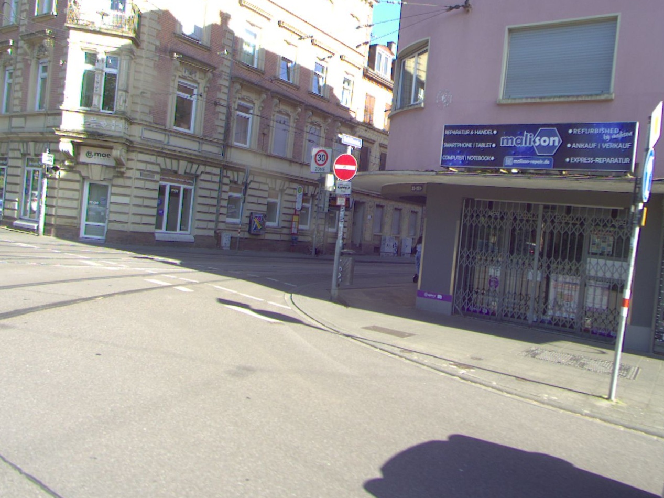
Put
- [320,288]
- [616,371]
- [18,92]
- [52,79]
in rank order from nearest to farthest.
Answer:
1. [616,371]
2. [320,288]
3. [52,79]
4. [18,92]

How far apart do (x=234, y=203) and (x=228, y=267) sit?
34.0 ft

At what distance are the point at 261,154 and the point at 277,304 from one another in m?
17.4

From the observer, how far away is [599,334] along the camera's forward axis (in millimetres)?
9709

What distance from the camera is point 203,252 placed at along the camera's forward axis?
889 inches

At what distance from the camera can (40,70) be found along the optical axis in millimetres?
22791

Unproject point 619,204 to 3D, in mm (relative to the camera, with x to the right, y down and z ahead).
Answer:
(5404, -797, 9248)

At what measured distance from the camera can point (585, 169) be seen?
27.8 feet

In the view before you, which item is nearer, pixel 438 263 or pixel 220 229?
pixel 438 263

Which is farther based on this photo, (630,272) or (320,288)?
(320,288)

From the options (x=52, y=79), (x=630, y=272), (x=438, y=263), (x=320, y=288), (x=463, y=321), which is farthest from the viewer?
(x=52, y=79)

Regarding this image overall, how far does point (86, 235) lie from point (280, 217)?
385 inches

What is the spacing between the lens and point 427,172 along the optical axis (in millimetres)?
11769

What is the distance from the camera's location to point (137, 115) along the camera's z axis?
21.4 meters

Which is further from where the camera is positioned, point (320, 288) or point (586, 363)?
point (320, 288)

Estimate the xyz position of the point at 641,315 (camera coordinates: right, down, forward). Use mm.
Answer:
(5658, 1178, 9009)

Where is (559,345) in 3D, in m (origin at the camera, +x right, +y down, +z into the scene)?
(4.04, 1.65, 8.88)

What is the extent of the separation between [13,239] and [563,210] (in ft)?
59.5

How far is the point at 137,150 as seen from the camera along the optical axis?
21536mm

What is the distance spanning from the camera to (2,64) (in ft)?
81.1

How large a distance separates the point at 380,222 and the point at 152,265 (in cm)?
2301

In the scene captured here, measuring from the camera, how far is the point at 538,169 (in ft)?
29.4

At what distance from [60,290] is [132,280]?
7.19 feet
